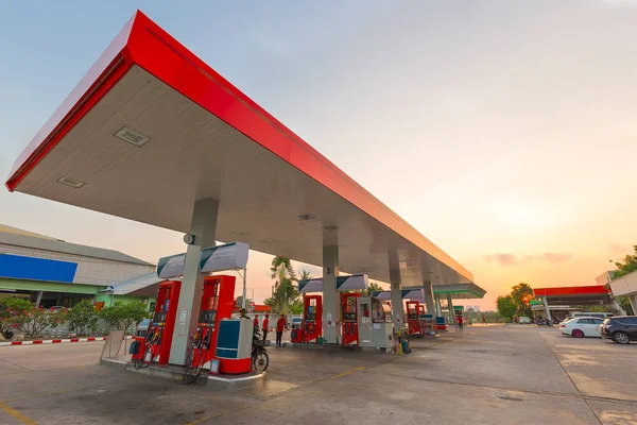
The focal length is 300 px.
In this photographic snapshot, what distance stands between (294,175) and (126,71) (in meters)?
4.04

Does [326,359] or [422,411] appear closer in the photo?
[422,411]

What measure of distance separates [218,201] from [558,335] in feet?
87.1

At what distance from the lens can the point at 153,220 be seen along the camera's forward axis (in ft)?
37.8

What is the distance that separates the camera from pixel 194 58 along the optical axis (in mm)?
4914

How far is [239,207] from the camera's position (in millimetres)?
10141

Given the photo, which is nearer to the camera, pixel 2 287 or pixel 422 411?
pixel 422 411

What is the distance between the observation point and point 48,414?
15.4 ft

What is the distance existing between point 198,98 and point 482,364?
1074cm

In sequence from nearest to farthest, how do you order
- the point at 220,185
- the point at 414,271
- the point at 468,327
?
the point at 220,185, the point at 414,271, the point at 468,327

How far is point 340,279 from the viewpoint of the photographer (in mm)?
13766

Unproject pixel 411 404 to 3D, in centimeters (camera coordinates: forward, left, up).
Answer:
(528, -164, -339)

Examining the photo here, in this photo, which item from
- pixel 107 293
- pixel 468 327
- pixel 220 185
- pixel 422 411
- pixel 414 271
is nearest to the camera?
pixel 422 411

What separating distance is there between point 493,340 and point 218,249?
59.9 feet

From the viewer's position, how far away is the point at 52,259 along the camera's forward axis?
25016 mm

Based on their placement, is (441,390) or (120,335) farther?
(120,335)

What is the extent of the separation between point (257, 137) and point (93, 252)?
1214 inches

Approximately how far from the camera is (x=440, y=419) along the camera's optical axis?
450cm

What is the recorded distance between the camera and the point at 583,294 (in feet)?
134

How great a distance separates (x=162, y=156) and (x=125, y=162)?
3.34ft

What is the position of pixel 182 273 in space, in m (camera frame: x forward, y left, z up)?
(8.67, 3.96, -1.77)

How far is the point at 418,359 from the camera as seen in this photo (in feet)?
34.8

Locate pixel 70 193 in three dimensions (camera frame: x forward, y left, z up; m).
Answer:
(8.71, 7.23, 0.54)
